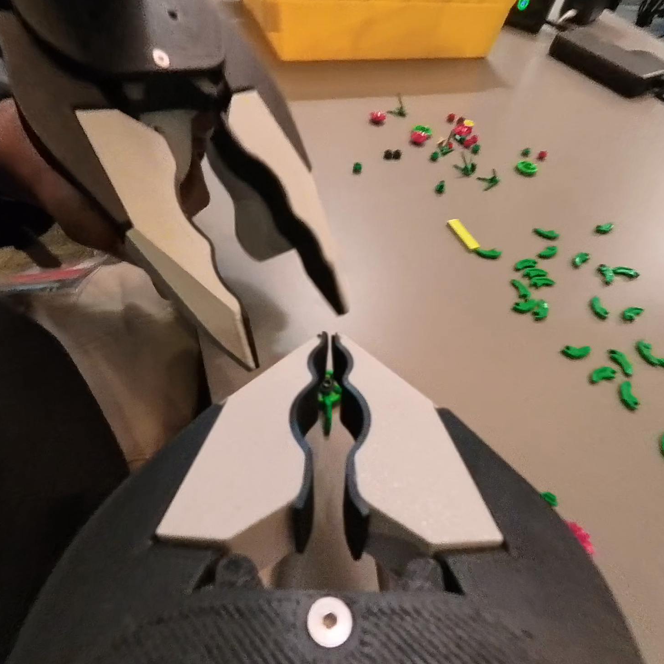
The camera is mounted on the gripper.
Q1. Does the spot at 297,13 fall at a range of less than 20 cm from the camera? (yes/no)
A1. No

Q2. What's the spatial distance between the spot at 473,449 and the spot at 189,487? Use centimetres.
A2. 6 cm

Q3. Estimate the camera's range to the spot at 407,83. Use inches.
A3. 17 in

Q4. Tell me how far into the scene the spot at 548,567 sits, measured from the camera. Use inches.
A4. 2 in

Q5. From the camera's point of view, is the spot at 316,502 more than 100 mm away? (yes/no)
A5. Yes

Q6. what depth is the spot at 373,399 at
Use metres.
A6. 0.10 m

